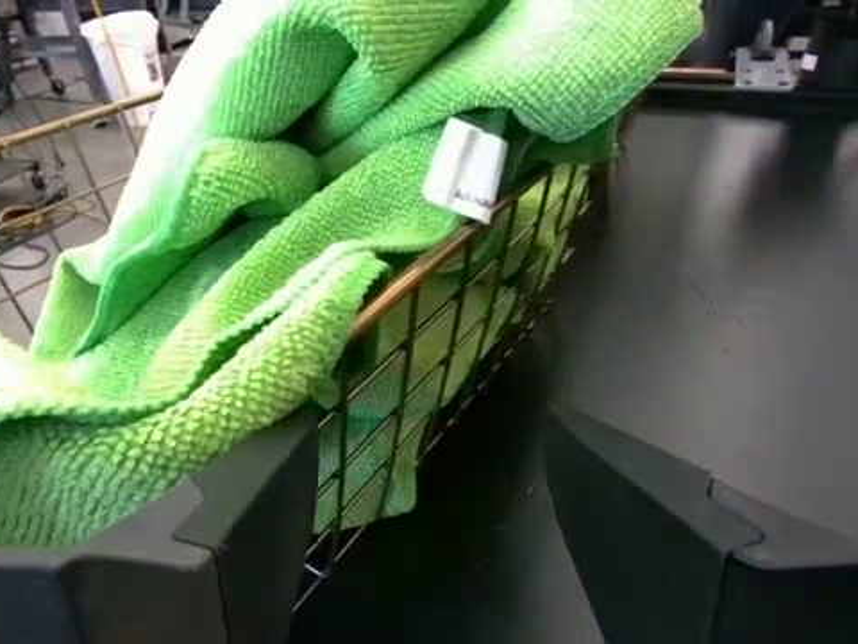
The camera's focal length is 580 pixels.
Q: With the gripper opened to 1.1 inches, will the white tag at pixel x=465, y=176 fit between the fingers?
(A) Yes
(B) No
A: (A)
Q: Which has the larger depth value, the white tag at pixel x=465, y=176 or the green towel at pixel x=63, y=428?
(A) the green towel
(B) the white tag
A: (B)
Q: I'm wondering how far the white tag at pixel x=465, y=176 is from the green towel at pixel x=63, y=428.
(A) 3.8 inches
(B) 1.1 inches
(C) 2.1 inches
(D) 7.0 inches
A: (A)
